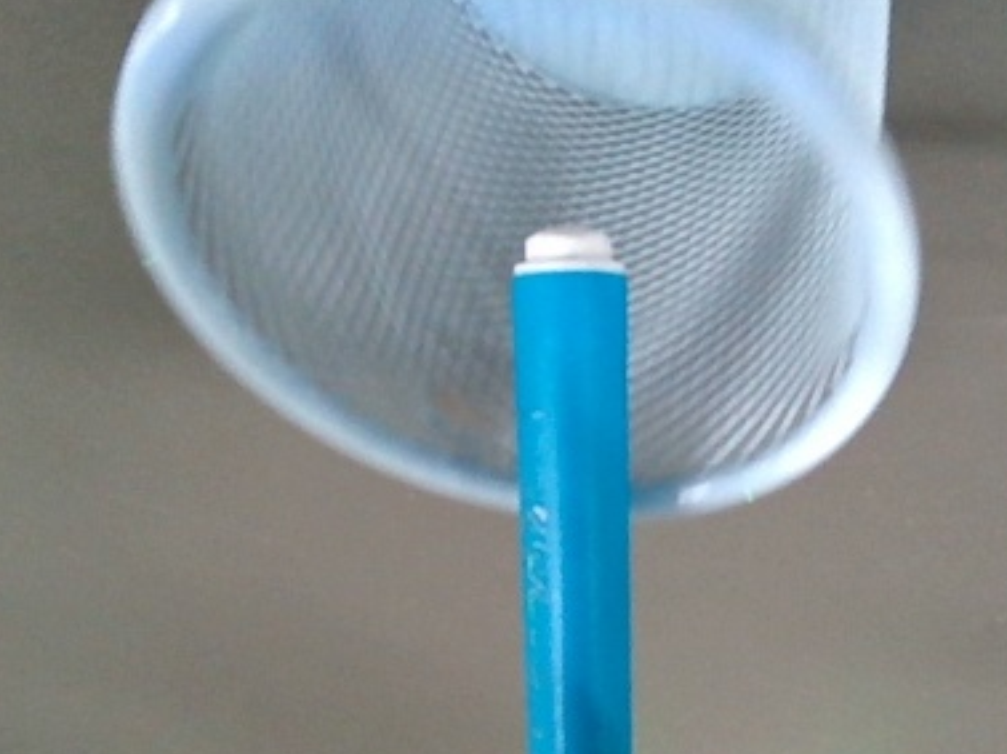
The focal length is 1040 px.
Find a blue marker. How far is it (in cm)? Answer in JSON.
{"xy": [571, 286], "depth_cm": 12.7}
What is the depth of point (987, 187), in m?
0.207
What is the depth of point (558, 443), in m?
0.131
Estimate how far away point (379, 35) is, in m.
0.157
